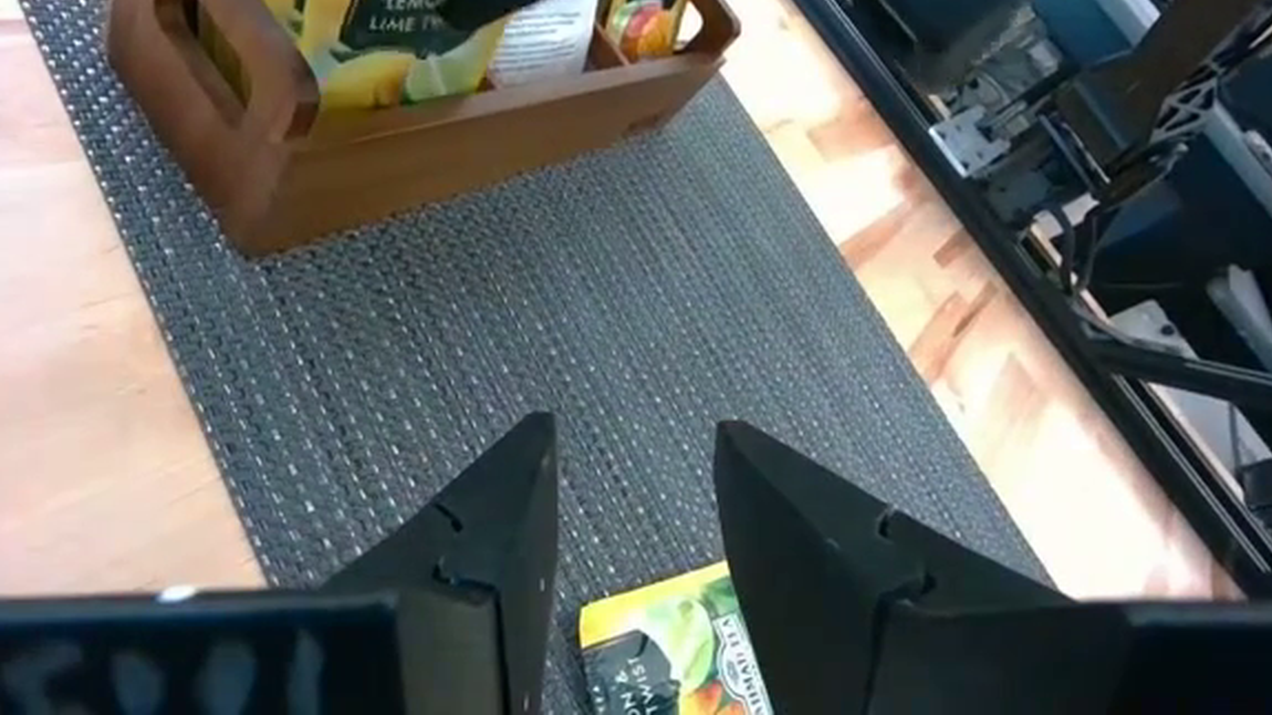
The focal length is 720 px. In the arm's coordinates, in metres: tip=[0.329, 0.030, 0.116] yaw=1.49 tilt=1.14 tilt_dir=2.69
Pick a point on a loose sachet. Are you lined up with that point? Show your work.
Loose sachet: pixel (686, 645)
Where the gripper would land, going straight down: (353, 610)
Gap right in the image: about 0.104 m
Gap up in the image: about 0.005 m, after correcting for the viewing angle (in raw pixels, the point is below the landing spot)
Image right, in the arm's axes = (cos(yaw), sin(yaw)) = (cos(1.49), sin(1.49)) = (0.081, 0.997)
Image up, in the arm's axes = (-sin(yaw), cos(yaw)) = (-0.997, 0.081)
Move = gap right * image right + gap up * image up = 0.104 * (0.081, 0.997) + 0.005 * (-0.997, 0.081) = (0.003, 0.104) m
New position = tip + move = (0.329, 0.030) + (0.003, 0.104) = (0.332, 0.134) m
Distance to move = sqrt(0.003^2 + 0.104^2) = 0.104 m
Lined up (within 0.02 m)? 0.104 >= 0.02, so no
